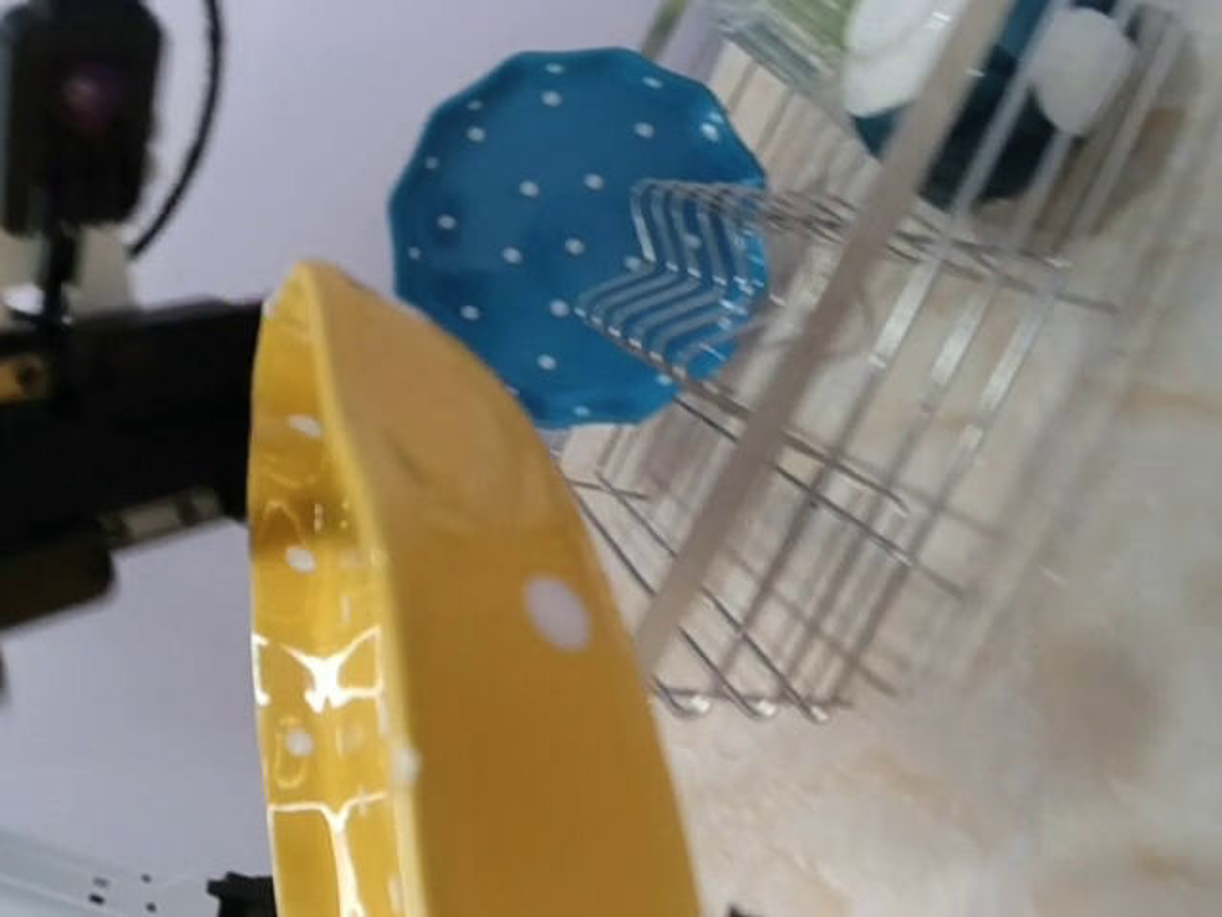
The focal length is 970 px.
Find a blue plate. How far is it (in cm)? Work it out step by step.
Pixel: (556, 230)
Edges: (452, 98), (730, 357)
Size in pixels = sqrt((730 - 452)^2 + (357 - 98)^2) = 380 px
Actual size ≈ 19.7 cm
Distance = focal length * actual size / size in pixels = 970 * 19.7 / 380 = 50.3 cm
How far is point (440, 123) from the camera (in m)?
0.48
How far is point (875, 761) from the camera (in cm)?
32.2
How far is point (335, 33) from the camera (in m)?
0.67
